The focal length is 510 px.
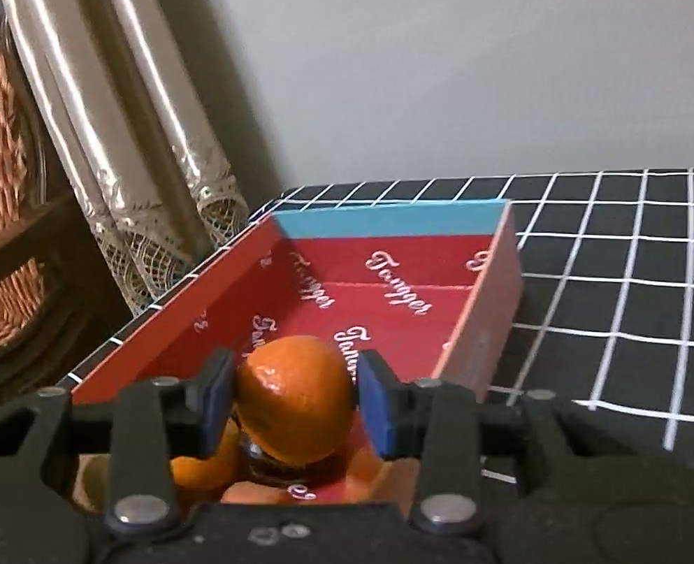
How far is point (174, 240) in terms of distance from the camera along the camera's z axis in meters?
0.62

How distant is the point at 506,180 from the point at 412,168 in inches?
5.12

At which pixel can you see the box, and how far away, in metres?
(483, 321), 0.219 metres

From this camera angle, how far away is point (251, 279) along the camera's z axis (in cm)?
33.4

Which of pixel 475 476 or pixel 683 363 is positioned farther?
pixel 683 363

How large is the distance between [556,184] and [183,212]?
1.483 ft

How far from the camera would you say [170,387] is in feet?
0.30

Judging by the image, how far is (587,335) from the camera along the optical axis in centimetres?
24.5

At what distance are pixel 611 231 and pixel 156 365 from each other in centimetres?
29.3

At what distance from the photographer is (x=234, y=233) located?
62.9cm

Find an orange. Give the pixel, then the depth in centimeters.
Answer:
(296, 408), 12.3 centimeters

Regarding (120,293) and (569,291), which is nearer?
(569,291)

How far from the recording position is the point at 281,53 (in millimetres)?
532

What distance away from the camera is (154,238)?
59.5 centimetres

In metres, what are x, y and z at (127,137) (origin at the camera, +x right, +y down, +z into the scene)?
(-0.257, -0.168, 0.554)

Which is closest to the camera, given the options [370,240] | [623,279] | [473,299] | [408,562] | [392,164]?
[408,562]

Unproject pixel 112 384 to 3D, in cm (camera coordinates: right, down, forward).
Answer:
(-12.0, 5.5, 24.6)

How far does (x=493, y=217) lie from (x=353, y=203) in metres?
0.23

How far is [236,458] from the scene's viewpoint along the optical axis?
20.9 cm
